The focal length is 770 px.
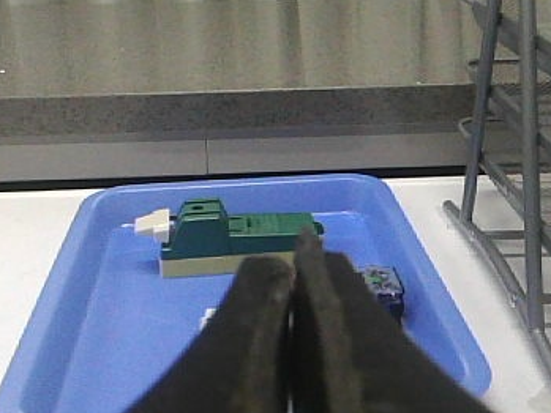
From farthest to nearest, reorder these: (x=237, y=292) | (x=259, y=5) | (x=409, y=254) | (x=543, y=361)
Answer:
(x=259, y=5) → (x=409, y=254) → (x=543, y=361) → (x=237, y=292)

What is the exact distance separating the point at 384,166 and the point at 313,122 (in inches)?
3.41

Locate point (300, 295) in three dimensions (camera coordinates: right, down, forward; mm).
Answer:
(4, 12, 111)

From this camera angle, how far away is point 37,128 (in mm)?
742

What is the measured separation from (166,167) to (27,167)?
134 millimetres

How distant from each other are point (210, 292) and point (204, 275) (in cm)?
2.4

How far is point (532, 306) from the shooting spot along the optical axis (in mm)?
482

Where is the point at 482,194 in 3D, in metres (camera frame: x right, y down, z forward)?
(0.185, -0.011, 0.692)

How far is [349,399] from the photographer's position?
3.04 inches

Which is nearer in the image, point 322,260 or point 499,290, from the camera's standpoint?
point 322,260

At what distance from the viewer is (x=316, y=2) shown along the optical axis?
1.268 meters

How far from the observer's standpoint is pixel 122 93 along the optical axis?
0.732m

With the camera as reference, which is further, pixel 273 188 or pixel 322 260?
pixel 273 188

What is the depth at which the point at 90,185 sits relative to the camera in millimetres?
777

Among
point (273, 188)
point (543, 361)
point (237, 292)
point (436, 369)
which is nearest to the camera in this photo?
point (436, 369)

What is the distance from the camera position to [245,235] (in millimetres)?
580

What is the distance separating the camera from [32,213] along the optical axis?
0.714m

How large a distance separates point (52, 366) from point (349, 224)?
28.4cm

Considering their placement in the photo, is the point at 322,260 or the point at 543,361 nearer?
the point at 322,260

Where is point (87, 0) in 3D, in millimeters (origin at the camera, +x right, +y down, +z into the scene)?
(-324, -354, 1314)

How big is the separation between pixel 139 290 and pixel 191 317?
5.6 centimetres

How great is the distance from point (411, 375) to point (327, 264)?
33mm

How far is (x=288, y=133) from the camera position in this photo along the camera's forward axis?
75.2 cm
